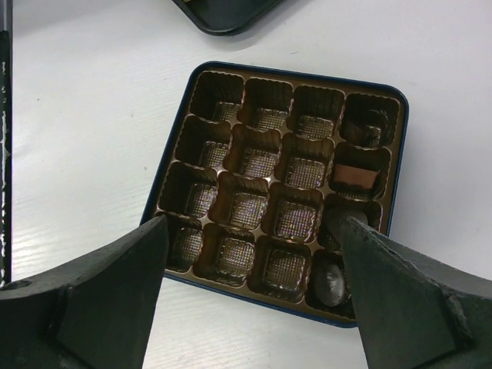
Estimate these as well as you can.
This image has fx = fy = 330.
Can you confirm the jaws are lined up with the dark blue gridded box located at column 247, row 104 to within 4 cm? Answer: No.
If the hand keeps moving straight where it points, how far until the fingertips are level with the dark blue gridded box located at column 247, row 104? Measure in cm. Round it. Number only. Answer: 16
